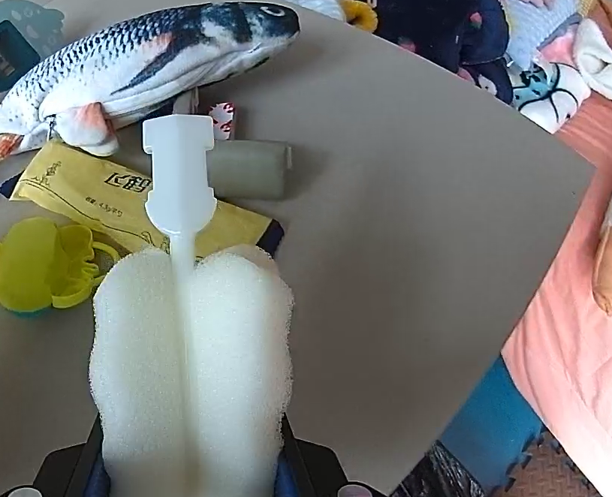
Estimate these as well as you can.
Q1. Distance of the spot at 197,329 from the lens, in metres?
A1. Roughly 0.094 meters.

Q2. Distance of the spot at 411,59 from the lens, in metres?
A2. Roughly 0.302 meters.

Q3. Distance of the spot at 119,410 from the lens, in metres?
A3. Roughly 0.086 meters.

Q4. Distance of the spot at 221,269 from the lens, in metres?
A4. Roughly 0.096 meters.

